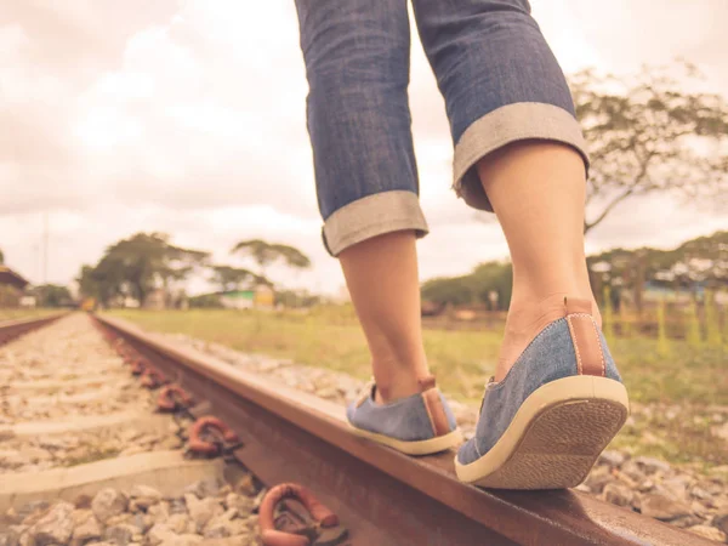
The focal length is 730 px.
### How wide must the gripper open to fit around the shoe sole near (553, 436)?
89 mm.

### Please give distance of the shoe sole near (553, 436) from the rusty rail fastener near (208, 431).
924 mm.

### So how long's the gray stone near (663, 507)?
66 mm.

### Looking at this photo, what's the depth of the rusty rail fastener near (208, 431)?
1427 mm.

